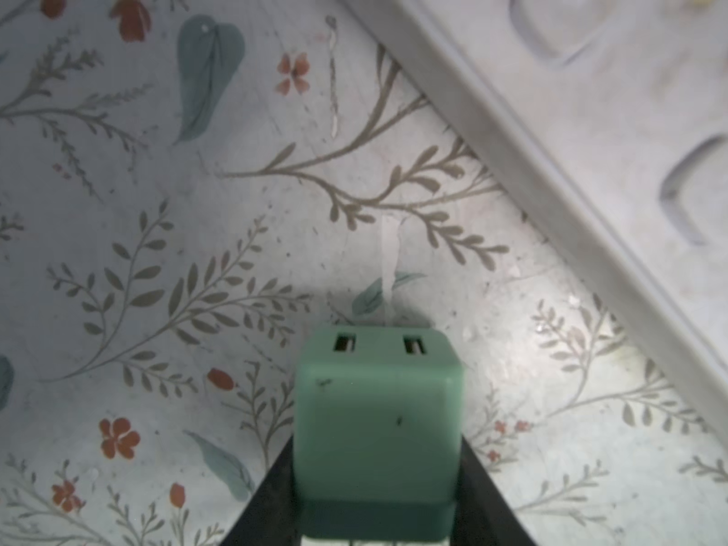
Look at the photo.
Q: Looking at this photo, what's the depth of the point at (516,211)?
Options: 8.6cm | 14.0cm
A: 8.6cm
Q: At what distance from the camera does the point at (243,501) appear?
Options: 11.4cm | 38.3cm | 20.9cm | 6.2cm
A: 11.4cm
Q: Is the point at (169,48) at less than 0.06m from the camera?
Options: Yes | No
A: No
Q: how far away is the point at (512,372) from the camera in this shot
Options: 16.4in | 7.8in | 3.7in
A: 3.7in
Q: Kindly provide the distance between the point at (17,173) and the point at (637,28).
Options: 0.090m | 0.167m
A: 0.167m
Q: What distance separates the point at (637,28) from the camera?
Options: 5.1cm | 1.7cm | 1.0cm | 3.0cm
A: 5.1cm
